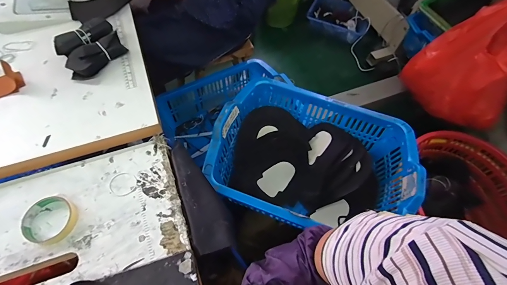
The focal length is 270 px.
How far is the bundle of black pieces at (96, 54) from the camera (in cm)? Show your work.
Endpoints: (66, 67), (117, 35)
Physical size ≈ 14.3 cm
Size in the image = √((117 − 66)² + (67 − 35)²) = 60 px
Distance from the camera = focal length × physical size ÷ size in the image = 270 × 14.3 ÷ 60 = 64.3 cm
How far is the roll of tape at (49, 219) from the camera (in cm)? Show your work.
Endpoints: (21, 219), (77, 219)
Physical size ≈ 10.1 cm
Size in the image = 77 − 21 = 56 px
Distance from the camera = focal length × physical size ÷ size in the image = 270 × 10.1 ÷ 56 = 48.7 cm
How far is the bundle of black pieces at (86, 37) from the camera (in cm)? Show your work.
Endpoints: (55, 49), (110, 23)
Physical size ≈ 15.0 cm
Size in the image = √((110 − 55)² + (49 − 23)²) = 61 px
Distance from the camera = focal length × physical size ÷ size in the image = 270 × 15.0 ÷ 61 = 66.4 cm
